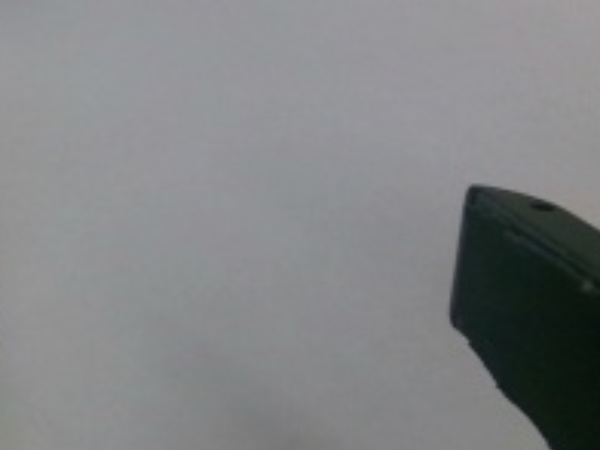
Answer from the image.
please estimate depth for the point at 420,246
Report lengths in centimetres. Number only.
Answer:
19.3
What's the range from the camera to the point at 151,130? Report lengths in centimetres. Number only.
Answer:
21.8
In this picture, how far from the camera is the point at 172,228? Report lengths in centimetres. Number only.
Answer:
19.2
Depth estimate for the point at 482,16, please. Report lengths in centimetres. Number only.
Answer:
26.2
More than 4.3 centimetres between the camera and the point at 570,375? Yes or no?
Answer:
yes
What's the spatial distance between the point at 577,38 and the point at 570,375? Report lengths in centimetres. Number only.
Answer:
20.1
